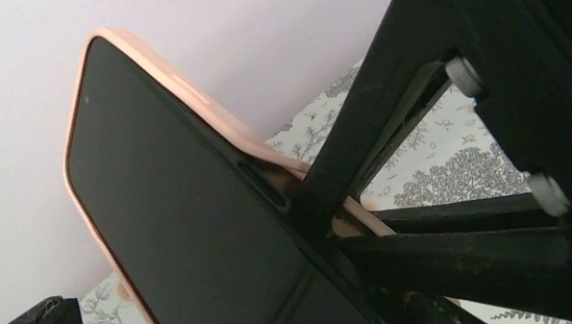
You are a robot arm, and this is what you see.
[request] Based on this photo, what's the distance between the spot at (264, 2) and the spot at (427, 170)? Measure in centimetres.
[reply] approx 21.2 cm
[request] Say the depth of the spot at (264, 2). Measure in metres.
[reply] Depth: 0.425 m.
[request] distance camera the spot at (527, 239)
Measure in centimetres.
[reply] Looks like 7.8 cm.
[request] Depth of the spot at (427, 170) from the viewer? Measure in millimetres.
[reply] Depth: 385 mm.
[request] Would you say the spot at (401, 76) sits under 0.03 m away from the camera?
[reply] No.
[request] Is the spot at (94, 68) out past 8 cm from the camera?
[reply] Yes.
